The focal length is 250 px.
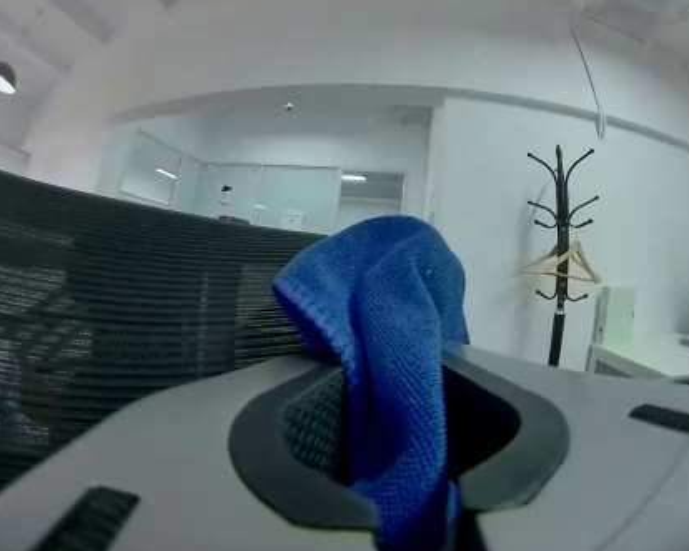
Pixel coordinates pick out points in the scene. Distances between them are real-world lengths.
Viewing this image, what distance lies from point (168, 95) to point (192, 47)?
1.722 ft

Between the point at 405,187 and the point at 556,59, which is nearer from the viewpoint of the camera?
the point at 556,59

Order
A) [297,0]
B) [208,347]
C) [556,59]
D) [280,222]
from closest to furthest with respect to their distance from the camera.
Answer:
1. [208,347]
2. [556,59]
3. [297,0]
4. [280,222]

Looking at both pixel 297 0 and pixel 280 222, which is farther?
pixel 280 222

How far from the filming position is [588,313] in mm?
999

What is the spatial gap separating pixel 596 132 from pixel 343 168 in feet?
9.49

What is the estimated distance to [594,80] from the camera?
0.81 meters

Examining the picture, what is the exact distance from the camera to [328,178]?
3357 mm

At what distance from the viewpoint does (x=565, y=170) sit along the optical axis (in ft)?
3.21

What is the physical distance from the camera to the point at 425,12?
1.07 m

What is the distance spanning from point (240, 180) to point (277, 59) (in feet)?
8.53

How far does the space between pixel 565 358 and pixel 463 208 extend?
1.00 meters

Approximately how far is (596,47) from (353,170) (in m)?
2.98

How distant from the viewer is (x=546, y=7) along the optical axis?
804 millimetres

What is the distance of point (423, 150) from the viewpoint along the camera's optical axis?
2970 millimetres

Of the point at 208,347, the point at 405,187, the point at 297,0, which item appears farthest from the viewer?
the point at 405,187

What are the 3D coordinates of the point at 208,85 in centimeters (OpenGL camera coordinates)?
(-110.6, 135.7, -149.9)

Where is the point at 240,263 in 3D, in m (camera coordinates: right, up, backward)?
(-0.062, 0.005, -0.149)

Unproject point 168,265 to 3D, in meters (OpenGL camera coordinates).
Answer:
(-0.099, 0.002, -0.134)

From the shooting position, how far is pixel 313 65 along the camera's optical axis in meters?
1.28

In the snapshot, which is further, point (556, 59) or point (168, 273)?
point (556, 59)

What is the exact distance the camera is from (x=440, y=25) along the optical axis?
1.05 meters

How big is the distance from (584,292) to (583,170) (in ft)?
2.31
